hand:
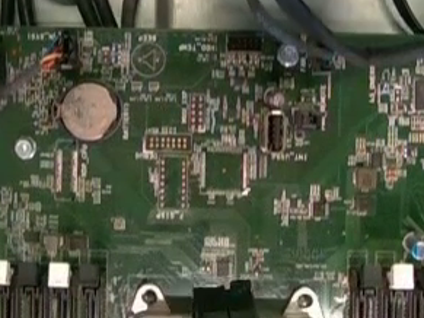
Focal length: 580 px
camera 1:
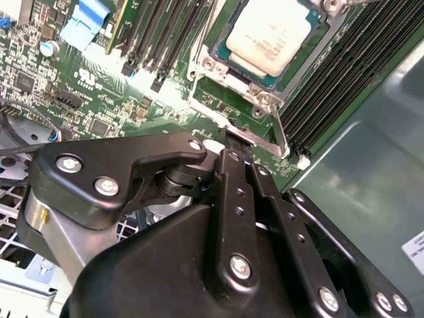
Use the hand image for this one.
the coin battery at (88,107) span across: 0.8 inches
